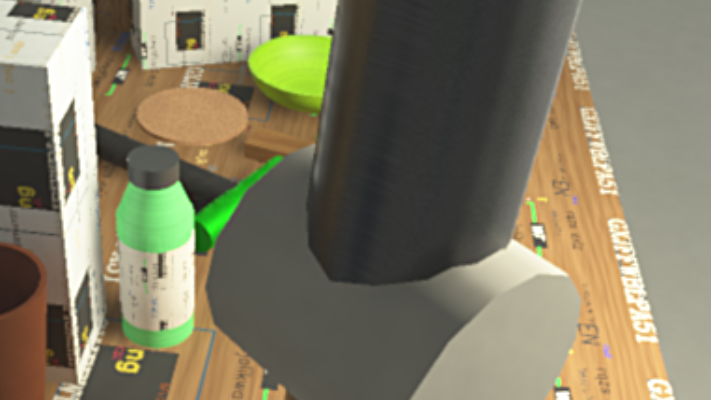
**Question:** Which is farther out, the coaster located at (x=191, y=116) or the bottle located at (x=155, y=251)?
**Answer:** the coaster

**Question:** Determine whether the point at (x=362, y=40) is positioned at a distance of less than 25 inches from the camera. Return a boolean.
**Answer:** true

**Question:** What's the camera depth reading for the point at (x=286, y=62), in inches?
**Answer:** 38.0 inches

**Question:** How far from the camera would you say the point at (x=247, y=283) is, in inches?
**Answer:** 15.4 inches

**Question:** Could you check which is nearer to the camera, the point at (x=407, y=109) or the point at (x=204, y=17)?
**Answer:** the point at (x=407, y=109)

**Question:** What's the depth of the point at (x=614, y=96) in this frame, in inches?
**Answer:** 108.2 inches

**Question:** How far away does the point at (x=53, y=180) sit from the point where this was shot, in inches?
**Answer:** 20.8 inches

